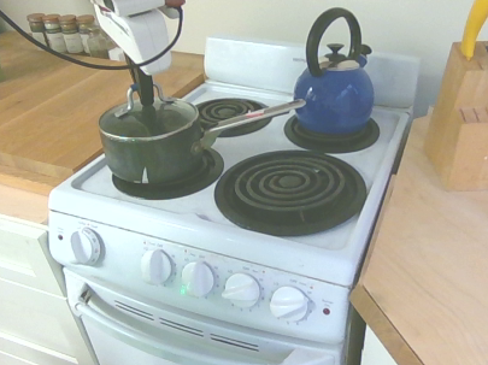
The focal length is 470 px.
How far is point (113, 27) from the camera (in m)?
0.659
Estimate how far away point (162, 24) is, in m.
0.589
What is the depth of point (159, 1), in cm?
57.9
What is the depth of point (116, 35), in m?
0.666
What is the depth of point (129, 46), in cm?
62.8
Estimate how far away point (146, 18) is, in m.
0.580
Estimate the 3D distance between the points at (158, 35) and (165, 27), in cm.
1.4
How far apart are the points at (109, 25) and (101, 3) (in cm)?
9.7
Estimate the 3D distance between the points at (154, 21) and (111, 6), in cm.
5.2
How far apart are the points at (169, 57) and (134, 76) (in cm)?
11.9
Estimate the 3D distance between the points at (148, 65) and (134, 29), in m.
0.048
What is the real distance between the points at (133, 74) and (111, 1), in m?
0.154
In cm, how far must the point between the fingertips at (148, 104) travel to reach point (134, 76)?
5.5
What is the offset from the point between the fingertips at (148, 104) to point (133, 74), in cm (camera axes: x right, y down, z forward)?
-1.1, -3.9, -4.1
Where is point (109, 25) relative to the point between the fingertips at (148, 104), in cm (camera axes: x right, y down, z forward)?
-3.8, -10.3, -6.5
